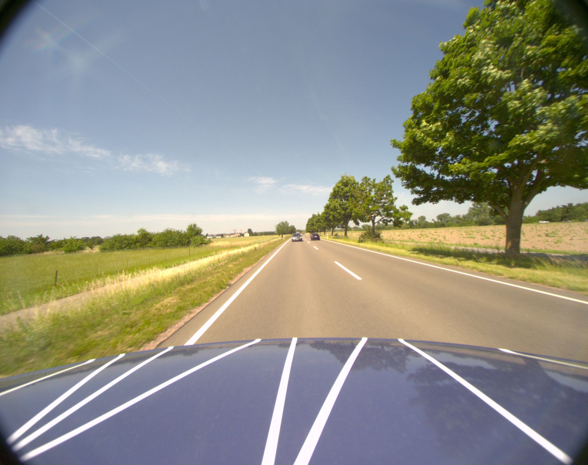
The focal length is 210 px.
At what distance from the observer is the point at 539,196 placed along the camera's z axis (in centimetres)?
852

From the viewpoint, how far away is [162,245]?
47.2 m

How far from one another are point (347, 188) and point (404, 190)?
87.7ft

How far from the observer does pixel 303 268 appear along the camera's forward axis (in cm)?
970

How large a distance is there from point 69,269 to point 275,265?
22.9 metres

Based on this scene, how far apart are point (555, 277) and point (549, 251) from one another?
1248 centimetres

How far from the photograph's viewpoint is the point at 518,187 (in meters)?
8.34

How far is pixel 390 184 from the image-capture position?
22.2m

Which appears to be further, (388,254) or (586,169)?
(388,254)

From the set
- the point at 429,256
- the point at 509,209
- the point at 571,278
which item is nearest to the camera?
the point at 571,278

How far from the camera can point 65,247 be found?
157 ft

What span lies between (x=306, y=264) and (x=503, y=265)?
26.3ft

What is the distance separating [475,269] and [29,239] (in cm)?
8472

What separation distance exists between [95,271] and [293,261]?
17.4 metres

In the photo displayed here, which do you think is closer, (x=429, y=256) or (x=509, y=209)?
(x=509, y=209)

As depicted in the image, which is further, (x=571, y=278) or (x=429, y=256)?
(x=429, y=256)

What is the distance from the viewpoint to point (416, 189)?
11.5 meters

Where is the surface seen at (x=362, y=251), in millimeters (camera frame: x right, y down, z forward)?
(5374, 1309, 16503)

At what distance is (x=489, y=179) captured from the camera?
7142 mm

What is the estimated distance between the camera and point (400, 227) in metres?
24.7

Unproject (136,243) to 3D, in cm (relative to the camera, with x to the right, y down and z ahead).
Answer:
(-3735, 211, 4859)

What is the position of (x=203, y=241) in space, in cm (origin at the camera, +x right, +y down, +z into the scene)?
(-2157, 168, 4862)

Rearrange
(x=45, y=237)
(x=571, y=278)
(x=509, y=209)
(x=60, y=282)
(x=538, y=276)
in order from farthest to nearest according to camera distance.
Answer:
(x=45, y=237)
(x=60, y=282)
(x=509, y=209)
(x=538, y=276)
(x=571, y=278)
